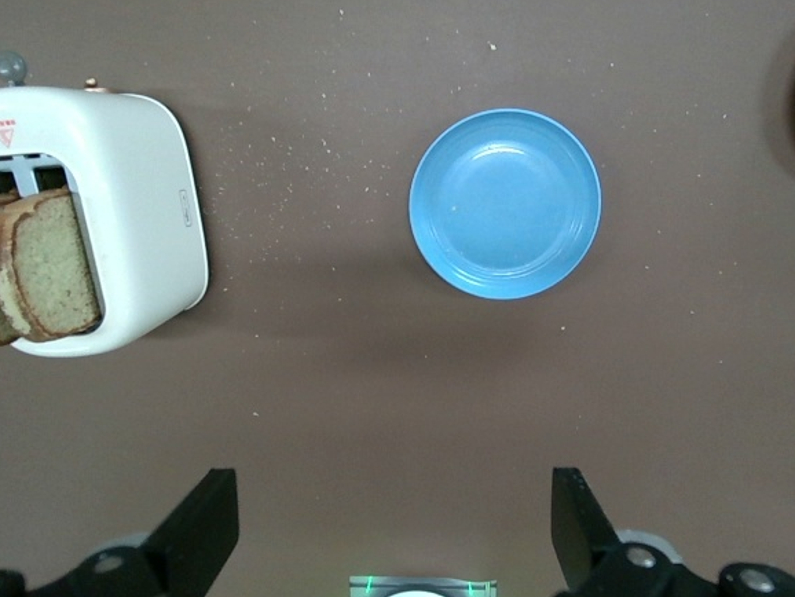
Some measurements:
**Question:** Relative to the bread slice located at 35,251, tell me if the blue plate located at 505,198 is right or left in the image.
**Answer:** Right.

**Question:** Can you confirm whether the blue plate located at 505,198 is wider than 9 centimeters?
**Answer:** Yes.

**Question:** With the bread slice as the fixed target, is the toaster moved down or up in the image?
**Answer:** Down.

